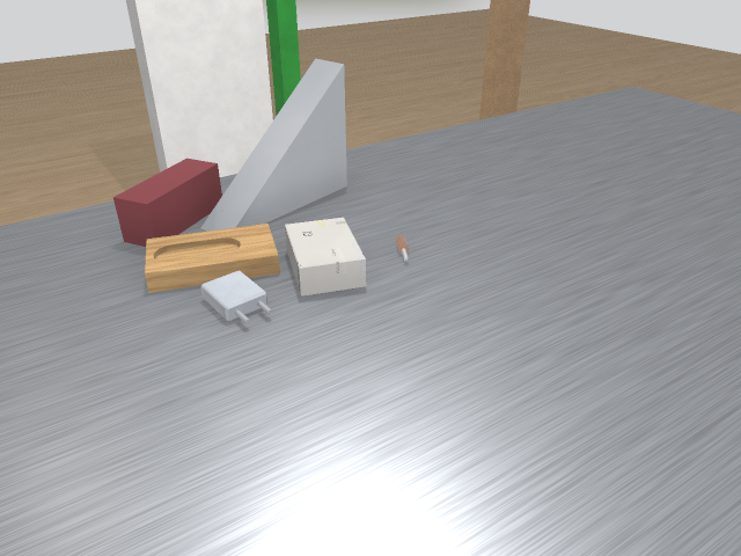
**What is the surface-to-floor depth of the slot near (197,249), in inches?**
0.2

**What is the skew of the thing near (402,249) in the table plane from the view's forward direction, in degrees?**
5

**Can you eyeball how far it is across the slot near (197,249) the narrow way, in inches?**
1.2

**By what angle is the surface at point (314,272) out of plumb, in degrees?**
1

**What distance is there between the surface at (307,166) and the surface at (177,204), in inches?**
5.2

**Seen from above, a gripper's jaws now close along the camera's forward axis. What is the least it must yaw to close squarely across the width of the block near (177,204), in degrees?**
67

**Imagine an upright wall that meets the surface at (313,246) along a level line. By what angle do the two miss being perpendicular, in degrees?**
0

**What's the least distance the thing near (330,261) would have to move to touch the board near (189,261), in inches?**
0.4

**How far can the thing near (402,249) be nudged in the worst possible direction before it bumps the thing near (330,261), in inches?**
1.6

